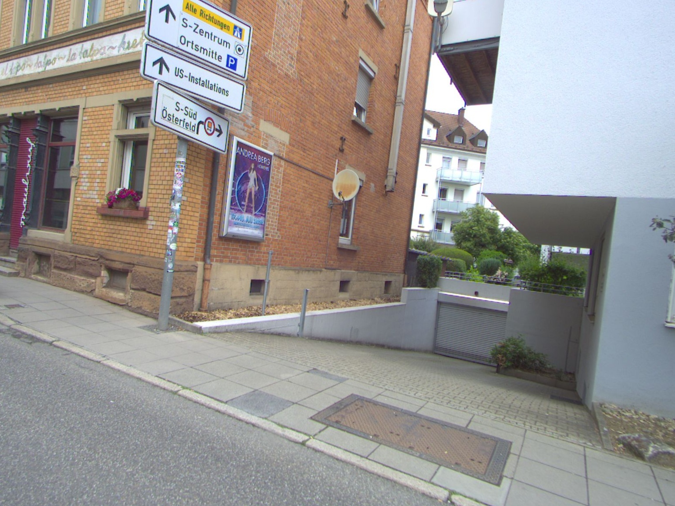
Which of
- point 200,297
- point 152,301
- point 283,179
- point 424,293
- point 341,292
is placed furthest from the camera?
point 424,293

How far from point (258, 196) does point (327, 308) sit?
12.3 feet

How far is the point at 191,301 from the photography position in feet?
25.0

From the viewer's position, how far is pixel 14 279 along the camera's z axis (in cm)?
903

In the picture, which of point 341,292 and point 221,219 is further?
point 341,292

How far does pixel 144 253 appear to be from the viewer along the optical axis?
762cm

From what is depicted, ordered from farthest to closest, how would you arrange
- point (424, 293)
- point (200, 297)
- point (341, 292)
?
point (424, 293) → point (341, 292) → point (200, 297)

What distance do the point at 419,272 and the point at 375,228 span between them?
4231 millimetres

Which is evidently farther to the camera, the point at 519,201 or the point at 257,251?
the point at 257,251

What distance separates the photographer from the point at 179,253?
7426 millimetres

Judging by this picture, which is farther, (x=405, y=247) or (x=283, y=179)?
(x=405, y=247)

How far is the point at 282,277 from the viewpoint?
10.1m

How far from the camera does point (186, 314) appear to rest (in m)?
7.44

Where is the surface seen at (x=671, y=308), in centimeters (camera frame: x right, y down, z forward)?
(430, 69, 588)

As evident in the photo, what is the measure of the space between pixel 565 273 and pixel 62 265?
1550 cm

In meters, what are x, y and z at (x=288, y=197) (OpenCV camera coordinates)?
(-1.16, -1.25, 10.20)

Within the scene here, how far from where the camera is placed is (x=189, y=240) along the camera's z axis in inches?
299

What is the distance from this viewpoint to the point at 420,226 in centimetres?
4625

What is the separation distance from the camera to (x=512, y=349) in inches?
538

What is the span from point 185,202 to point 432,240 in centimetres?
3210

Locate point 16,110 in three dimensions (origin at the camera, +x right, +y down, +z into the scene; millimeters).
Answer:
(-7722, -3297, 9974)

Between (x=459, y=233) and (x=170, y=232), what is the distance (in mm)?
34518

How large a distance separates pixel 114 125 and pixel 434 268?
13.5m
